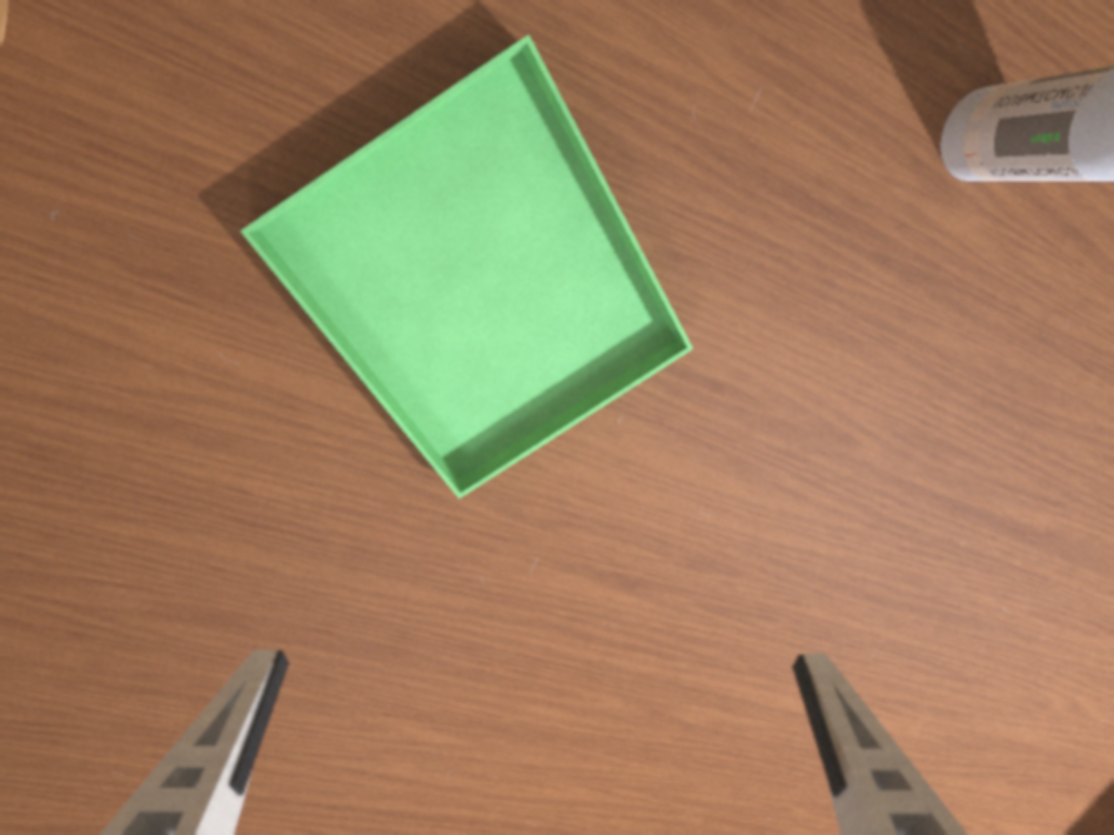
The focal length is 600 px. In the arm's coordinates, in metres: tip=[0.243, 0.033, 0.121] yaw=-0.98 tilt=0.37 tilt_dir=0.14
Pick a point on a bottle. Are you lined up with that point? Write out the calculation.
Bottle: pixel (1034, 131)
Spot straight below the gripper: (477, 354)
Offset right in the picture ≈ 0.249 m
Offset up in the picture ≈ 0.111 m
Picture right, in the arm's axes = (cos(yaw), sin(yaw)) = (cos(-0.98), sin(-0.98)) = (0.557, -0.830)
Picture up, in the arm's axes = (-sin(yaw), cos(yaw)) = (0.830, 0.557)
Move = offset right × picture right + offset up × picture up = 0.249 × (0.557, -0.830) + 0.111 × (0.830, 0.557) = (0.231, -0.145) m
New position = tip + move = (0.243, 0.033) + (0.231, -0.145) = (0.474, -0.112) m
Length of the move = √(0.231² + (-0.145)²) = 0.273 m
Lined up (within 0.02 m)? 0.273 ≥ 0.02, so no
